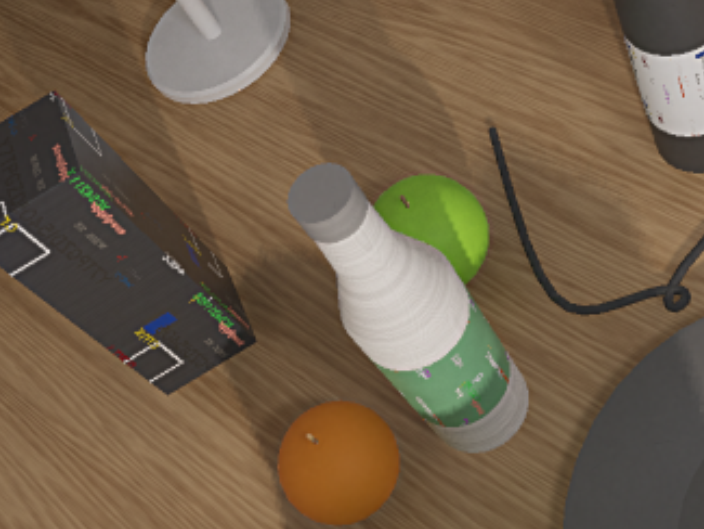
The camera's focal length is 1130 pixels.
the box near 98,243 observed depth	63 cm.
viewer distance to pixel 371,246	49 cm.
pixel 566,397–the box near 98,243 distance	27 cm.
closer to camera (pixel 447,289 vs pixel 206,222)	Pixel 447,289.
